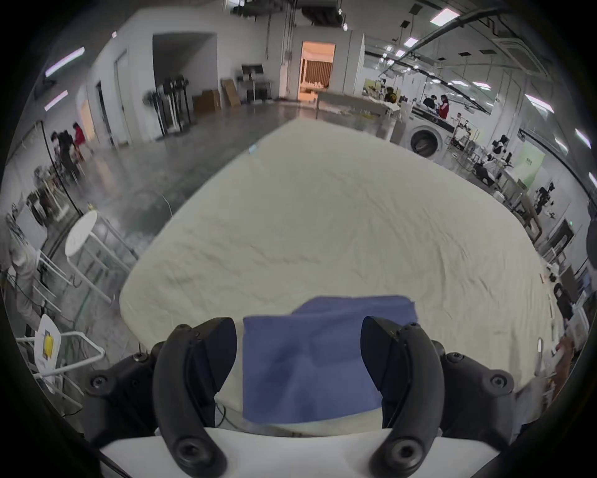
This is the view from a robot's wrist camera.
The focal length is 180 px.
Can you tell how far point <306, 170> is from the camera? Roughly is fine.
21 inches.
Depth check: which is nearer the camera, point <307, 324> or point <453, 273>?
Point <307, 324>.
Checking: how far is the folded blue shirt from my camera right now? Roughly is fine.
8 inches.
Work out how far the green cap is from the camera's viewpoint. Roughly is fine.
No green cap in this image.
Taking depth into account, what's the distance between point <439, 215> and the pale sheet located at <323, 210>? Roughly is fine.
17 inches.
